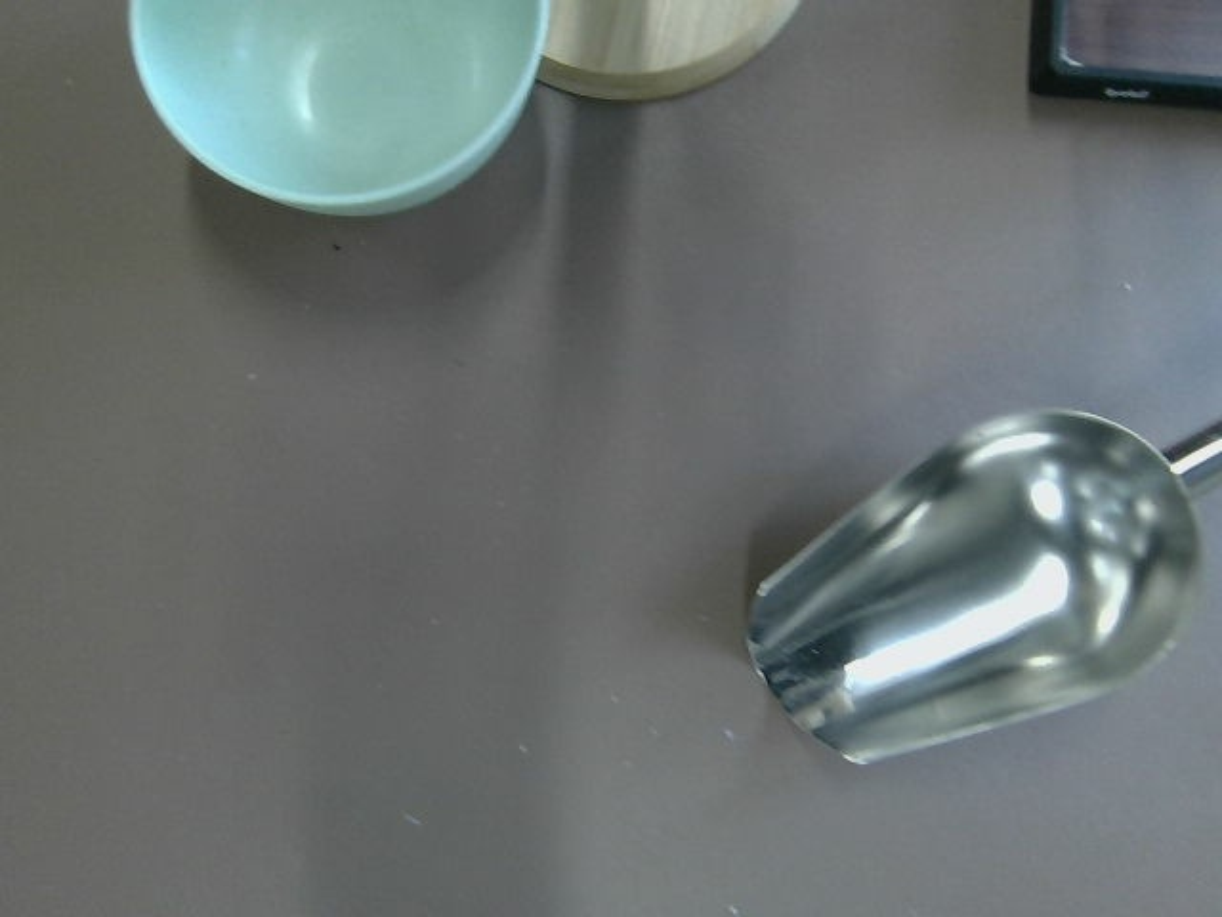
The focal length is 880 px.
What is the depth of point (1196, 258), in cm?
33.5
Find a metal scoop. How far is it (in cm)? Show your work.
Location: (1016, 574)
Opposite edges: (956, 439), (1037, 712)
Apparent size = sqrt((1037 - 956)**2 + (712 - 439)**2) = 285 px
True size ~ 9.6 cm
Depth = focal length * true size / apparent size = 880 * 9.6 / 285 = 29.6 cm
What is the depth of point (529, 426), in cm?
33.0
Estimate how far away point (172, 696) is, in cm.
32.3
